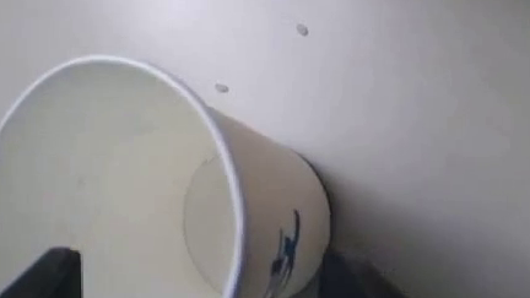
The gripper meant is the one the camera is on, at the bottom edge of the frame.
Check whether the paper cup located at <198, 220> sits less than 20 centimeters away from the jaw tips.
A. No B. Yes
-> B
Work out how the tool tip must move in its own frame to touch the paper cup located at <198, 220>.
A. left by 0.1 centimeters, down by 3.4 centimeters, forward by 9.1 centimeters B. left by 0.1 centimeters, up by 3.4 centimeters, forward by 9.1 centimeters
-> A
